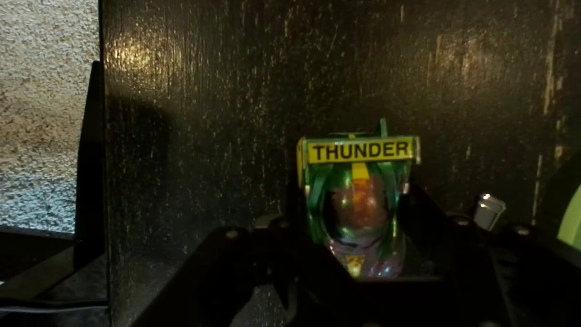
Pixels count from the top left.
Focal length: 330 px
<question>Which is the more faraway one, the surface at x=96, y=267 or the dark table located at x=235, y=82?
Options: the dark table located at x=235, y=82 | the surface at x=96, y=267</question>
<answer>the surface at x=96, y=267</answer>
<question>Is the green toy car located at x=359, y=211 in excess of 2.8 in from the lens?
Options: Yes | No</question>
<answer>Yes</answer>
<question>what depth is the surface at x=171, y=18 at
Options: 0.9 in | 1.9 in | 3.8 in | 7.5 in</question>
<answer>7.5 in</answer>
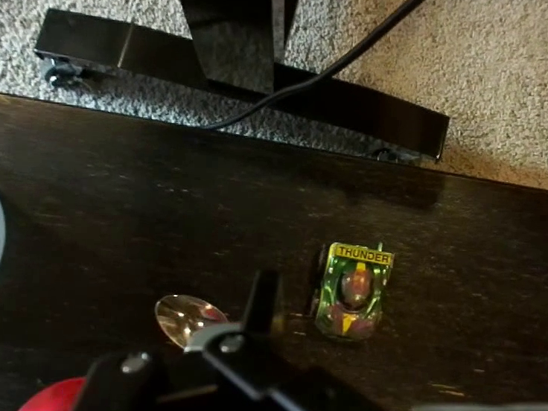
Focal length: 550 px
<question>Which is the more faraway one, the shiny green toy car located at x=355, y=294 or the surface at x=94, y=21?
Options: the surface at x=94, y=21 | the shiny green toy car located at x=355, y=294</question>
<answer>the surface at x=94, y=21</answer>
<question>Is the dark counter located at x=489, y=266 in excess of 10 in from the lens?
Options: Yes | No</question>
<answer>Yes</answer>
<question>what depth is the shiny spoon located at x=185, y=318 at
Options: 18.0 in | 9.5 in</question>
<answer>18.0 in</answer>
